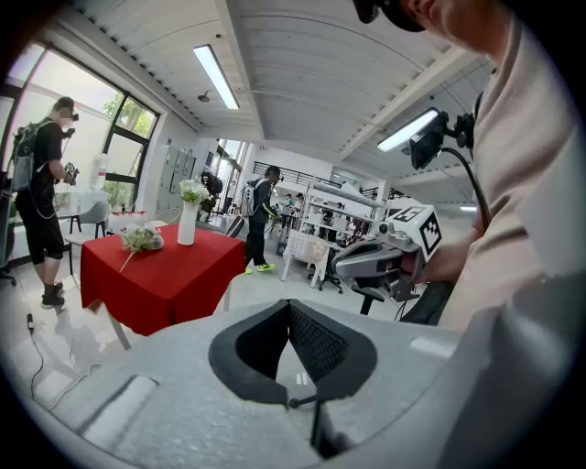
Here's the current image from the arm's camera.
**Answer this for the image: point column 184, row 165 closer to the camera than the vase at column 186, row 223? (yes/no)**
No

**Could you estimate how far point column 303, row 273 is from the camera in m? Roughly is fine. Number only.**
2.7

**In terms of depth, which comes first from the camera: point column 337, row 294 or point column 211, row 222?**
point column 337, row 294

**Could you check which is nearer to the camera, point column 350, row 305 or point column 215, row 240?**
point column 215, row 240

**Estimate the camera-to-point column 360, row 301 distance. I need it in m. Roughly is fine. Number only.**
2.1

